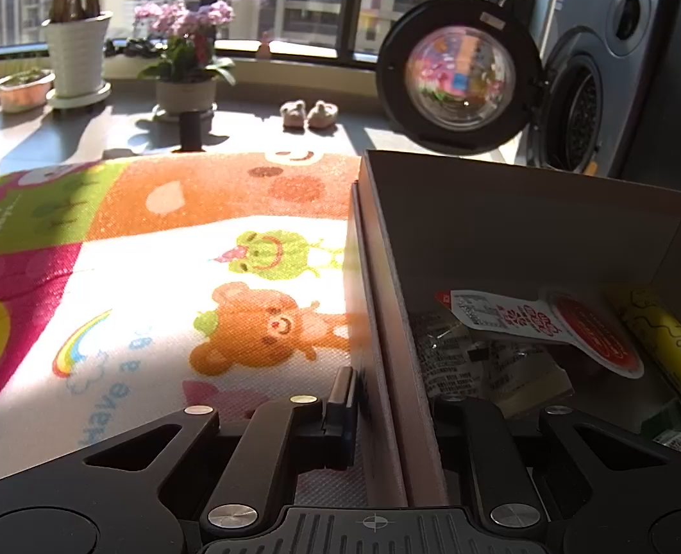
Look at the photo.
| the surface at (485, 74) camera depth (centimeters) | 133.7 |
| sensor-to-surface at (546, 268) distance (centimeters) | 23.6 |
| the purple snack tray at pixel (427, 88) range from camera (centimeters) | Not visible |
